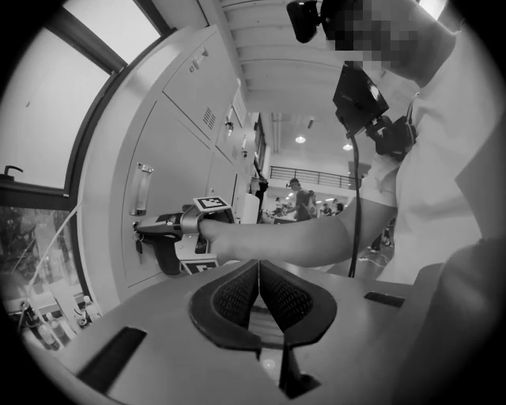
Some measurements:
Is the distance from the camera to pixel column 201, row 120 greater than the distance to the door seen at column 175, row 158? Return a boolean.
True
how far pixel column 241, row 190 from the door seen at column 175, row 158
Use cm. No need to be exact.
Roughly 62 cm
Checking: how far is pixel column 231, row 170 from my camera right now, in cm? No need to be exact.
Roughly 67 cm
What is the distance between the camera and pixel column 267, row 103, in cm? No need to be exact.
Roughly 146 cm
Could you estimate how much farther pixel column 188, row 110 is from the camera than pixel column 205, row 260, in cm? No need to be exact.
Roughly 14 cm
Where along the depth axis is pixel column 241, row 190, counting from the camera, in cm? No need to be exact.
Roughly 89 cm
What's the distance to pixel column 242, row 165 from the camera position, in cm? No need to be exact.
Roughly 84 cm
